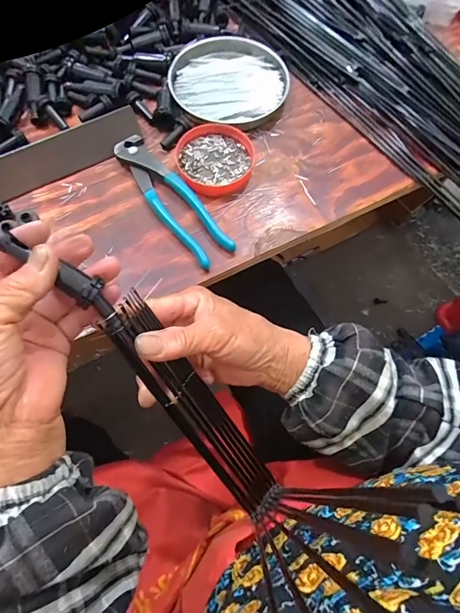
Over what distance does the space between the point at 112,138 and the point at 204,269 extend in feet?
0.599

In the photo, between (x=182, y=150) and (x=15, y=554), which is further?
(x=182, y=150)

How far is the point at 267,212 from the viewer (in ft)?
1.249

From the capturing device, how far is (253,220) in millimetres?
376

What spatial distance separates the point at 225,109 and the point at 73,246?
0.911 ft

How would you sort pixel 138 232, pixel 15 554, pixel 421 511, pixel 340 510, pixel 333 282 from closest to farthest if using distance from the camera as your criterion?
pixel 15 554
pixel 421 511
pixel 340 510
pixel 138 232
pixel 333 282

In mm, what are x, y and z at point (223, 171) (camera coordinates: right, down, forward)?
(-7, -141, 390)

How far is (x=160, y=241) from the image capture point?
0.363 meters

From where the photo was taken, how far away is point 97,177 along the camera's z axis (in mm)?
390

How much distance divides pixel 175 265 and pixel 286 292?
236mm

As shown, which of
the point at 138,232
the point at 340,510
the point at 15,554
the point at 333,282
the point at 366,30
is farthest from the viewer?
the point at 333,282

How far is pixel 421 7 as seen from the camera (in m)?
0.474

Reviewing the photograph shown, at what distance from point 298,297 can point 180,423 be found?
0.996 feet

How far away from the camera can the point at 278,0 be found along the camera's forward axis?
1.510ft

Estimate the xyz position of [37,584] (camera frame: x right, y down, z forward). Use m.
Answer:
(-0.095, 0.137, 0.184)

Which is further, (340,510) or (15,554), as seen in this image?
(340,510)

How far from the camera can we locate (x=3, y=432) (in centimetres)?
19.7

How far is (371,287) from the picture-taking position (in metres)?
1.242

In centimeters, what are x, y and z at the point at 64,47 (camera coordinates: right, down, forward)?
(-19.0, -29.7, 42.7)

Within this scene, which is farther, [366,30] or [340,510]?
[366,30]

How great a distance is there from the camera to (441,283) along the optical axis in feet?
4.052

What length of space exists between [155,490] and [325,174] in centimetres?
44.7

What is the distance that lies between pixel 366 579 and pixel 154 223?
32.1cm
